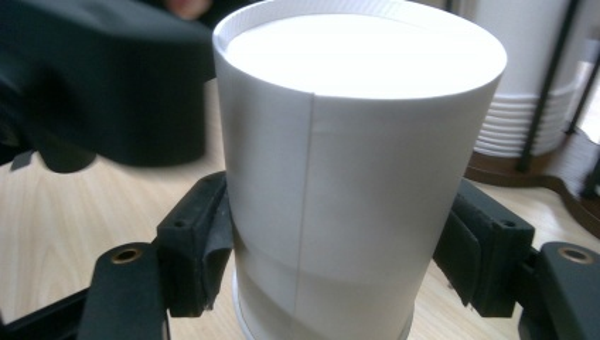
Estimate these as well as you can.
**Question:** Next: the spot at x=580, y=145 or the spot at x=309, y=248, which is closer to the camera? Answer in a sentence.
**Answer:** Between the spot at x=580, y=145 and the spot at x=309, y=248, the one closer to the camera is the spot at x=309, y=248.

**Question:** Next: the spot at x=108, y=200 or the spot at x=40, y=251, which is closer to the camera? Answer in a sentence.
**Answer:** Between the spot at x=108, y=200 and the spot at x=40, y=251, the one closer to the camera is the spot at x=40, y=251.

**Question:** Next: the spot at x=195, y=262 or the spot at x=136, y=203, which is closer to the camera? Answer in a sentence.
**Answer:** Between the spot at x=195, y=262 and the spot at x=136, y=203, the one closer to the camera is the spot at x=195, y=262.

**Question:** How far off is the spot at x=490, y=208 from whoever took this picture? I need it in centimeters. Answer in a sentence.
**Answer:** Measured from the camera, the spot at x=490, y=208 is 7.2 cm away.

